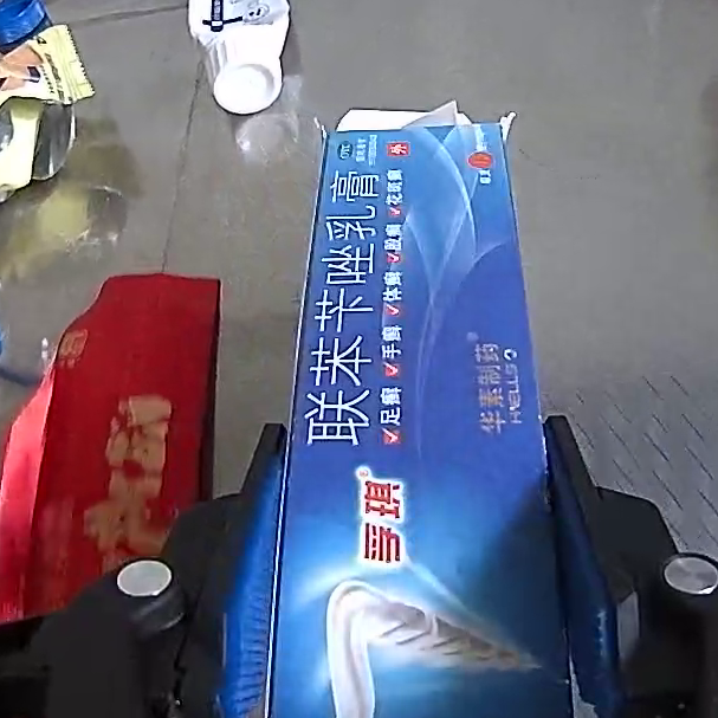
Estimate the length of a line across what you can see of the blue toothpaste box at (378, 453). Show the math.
Physical span ≈ 4.0 cm
Edge pixels: (279, 458), (544, 446)
Span in pixels = √((544 − 279)² + (458 − 446)²) = 265 px
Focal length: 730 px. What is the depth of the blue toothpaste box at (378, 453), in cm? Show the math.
Distance = focal length × physical span ÷ span in pixels = 730 × 4.0 ÷ 265 = 11.0 cm
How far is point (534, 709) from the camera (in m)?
0.078
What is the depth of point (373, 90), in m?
0.250
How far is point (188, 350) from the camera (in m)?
0.188
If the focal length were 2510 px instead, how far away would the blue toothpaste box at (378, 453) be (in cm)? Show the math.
Distance = focal length × physical span ÷ span in pixels = 2510 × 4.0 ÷ 265 = 37.9 cm
